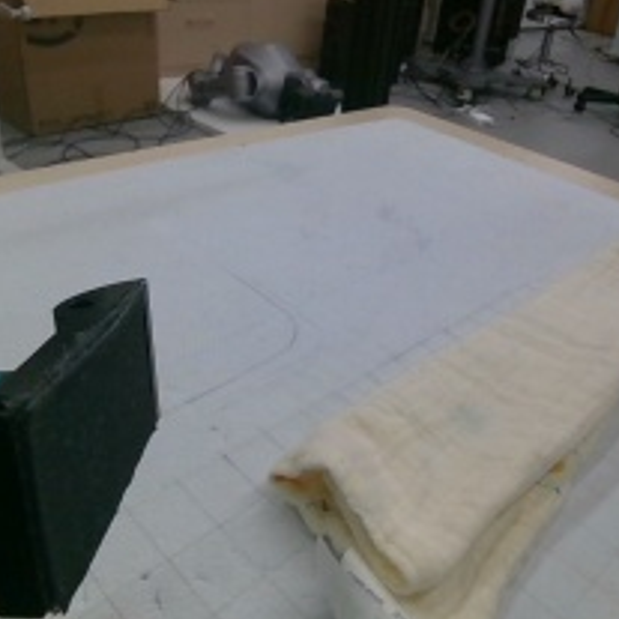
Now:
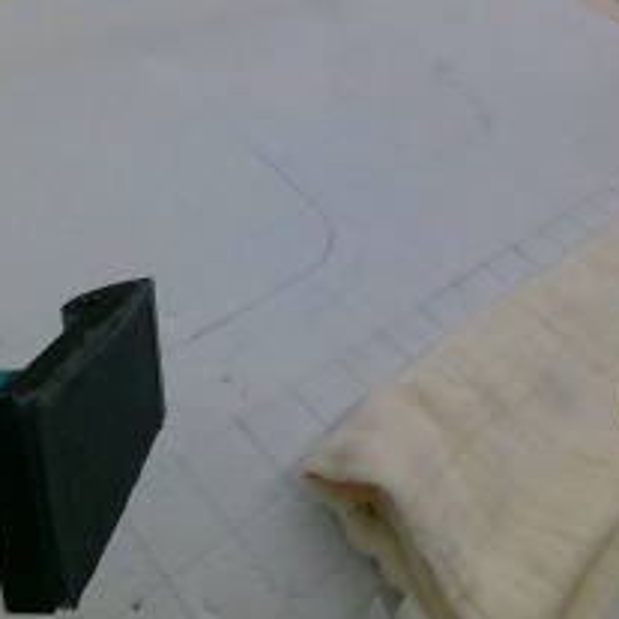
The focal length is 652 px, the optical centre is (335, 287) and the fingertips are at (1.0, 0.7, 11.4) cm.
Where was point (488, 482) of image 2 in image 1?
[414, 478]
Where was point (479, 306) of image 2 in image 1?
[410, 364]
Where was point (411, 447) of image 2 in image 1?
[347, 446]
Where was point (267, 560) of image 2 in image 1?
[245, 545]
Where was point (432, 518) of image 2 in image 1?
[361, 487]
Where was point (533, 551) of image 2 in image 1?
[447, 517]
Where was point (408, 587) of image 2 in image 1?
[348, 544]
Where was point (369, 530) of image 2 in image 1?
[323, 518]
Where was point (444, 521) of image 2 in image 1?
[373, 492]
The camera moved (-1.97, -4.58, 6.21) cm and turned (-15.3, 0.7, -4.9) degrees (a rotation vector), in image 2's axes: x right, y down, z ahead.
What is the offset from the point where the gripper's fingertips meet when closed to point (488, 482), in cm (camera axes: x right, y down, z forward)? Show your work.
Match in image 1: (414, 478)
Lens distortion: small
Without the rotation = (414, 478) rotated by (15.3, -0.7, 4.9) degrees = (394, 304)
Disparity in y = 304 - 482 = -178 px
Pixels from centre = 304 - 287 = 17 px
Depth = (focal length * move down - pixels from centre * move ahead) / disparity = (652 * (-4.58) - 17 * 6.21) / (-178) = (-2986.16 - 105.57) / (-178) = -3091.73 / (-178) = 17.4 cm
Right of the camera = (x - centre x) * depth / focal length = (488 - 335) * 17.4 / 652 = 4.1 cm
Down from the camera = (y - centre y) * depth / focal length = (482 - 287) * 17.4 / 652 = 5.2 cm
From the fingertips = (right, down, depth) - fingertips = (4.1, 5.2, 17.4) - (1.0, 0.7, 11.4) = (3.1, 4.5, 6.0) cm
Between the fingers? no
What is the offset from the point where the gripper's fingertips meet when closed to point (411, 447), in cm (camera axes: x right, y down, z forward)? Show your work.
Match in image 1: (347, 446)
Lens distortion: small
Without the rotation = (347, 446) rotated by (15.3, -0.7, 4.9) degrees = (333, 269)
Disparity in y = 269 - 447 = -178 px
Pixels from centre = 269 - 287 = -18 px
Depth = (focal length * move down - pixels from centre * move ahead) / disparity = (652 * (-4.58) - (-18) * 6.21) / (-178) = (-2986.16 - (-111.78)) / (-178) = -2874.38 / (-178) = 16.1 cm
Right of the camera = (x - centre x) * depth / focal length = (411 - 335) * 16.1 / 652 = 1.9 cm
Down from the camera = (y - centre y) * depth / focal length = (447 - 287) * 16.1 / 652 = 4.0 cm
From the fingertips = (right, down, depth) - fingertips = (1.9, 4.0, 16.1) - (1.0, 0.7, 11.4) = (0.9, 3.3, 4.7) cm
Between the fingers? no
